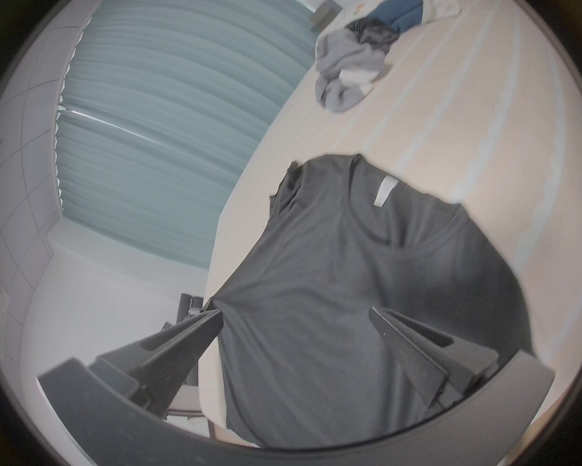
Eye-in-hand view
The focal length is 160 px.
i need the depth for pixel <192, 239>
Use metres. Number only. 2.031
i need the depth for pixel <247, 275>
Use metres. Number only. 0.392
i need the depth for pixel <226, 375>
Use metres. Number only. 0.330
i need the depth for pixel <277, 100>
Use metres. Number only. 1.144
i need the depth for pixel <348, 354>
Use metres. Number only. 0.139
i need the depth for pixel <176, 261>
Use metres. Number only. 2.244
